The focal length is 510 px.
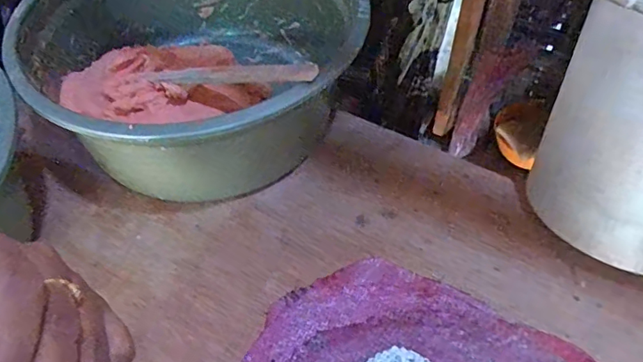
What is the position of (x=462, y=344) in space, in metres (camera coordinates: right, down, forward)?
(0.131, 0.153, 0.505)

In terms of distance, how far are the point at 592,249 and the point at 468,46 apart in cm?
28.4

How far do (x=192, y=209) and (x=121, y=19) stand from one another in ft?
1.09

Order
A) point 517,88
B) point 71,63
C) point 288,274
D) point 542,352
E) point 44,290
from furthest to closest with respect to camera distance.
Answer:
point 517,88 > point 71,63 > point 288,274 > point 542,352 > point 44,290

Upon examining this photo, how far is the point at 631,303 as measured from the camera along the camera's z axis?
0.55 meters

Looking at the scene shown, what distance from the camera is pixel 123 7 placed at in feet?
2.40

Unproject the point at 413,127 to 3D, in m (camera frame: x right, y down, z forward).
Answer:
(0.129, -0.077, 0.739)

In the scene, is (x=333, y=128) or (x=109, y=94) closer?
(x=109, y=94)

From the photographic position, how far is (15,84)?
496 mm

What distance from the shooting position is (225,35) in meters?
0.82

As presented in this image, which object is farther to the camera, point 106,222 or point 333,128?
point 333,128

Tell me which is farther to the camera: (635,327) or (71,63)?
(71,63)

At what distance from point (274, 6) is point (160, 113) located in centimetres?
29.5

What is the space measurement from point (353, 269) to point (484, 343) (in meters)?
0.14

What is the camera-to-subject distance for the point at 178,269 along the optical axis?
0.58m

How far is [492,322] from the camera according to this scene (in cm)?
52.1

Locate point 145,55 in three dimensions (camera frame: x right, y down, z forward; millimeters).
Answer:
(-241, -172, 677)

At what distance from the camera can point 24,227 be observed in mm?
602

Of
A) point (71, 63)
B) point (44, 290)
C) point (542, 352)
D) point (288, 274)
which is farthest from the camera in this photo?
point (71, 63)

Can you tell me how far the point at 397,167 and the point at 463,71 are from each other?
0.538ft

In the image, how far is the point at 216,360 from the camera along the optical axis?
50.8cm

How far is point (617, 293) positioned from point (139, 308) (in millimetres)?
499

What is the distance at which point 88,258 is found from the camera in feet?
1.83
